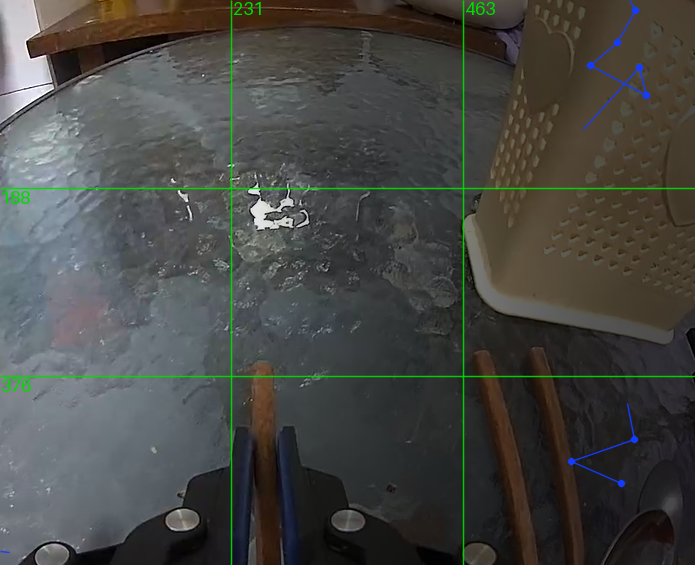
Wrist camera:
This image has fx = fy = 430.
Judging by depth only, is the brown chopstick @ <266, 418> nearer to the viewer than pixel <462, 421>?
Yes
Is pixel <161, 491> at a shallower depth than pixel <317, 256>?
Yes
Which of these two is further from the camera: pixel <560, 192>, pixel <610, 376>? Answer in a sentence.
In this photo, of pixel <560, 192> and pixel <610, 376>, the more distant one is pixel <610, 376>.
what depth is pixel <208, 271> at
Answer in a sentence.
Looking through the camera, pixel <208, 271> is about 6.9 in away.
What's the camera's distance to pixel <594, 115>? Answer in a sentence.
The estimated depth of pixel <594, 115> from the camera is 4.3 in.
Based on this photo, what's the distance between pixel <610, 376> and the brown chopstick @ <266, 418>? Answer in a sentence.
The brown chopstick @ <266, 418> lies at a distance from pixel <610, 376> of about 6.3 in.
